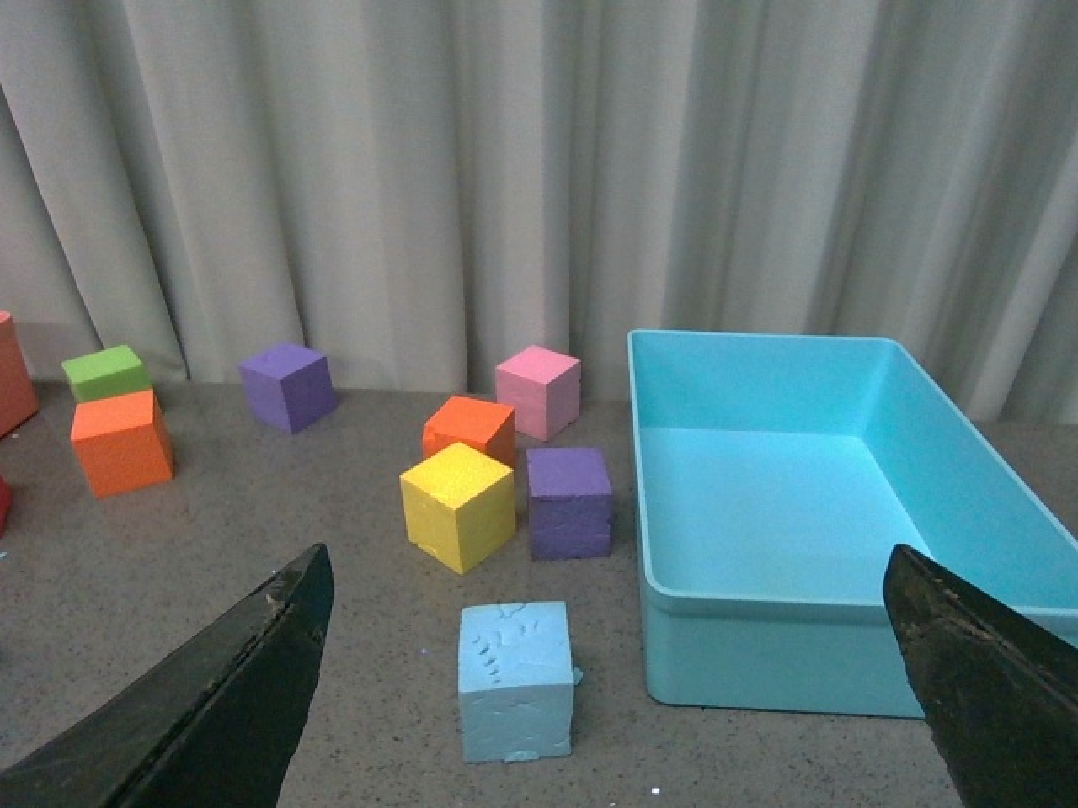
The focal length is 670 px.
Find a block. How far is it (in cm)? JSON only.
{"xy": [458, 495], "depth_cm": 46.7}
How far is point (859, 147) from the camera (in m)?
0.597
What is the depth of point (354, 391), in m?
0.722
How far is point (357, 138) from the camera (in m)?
0.595
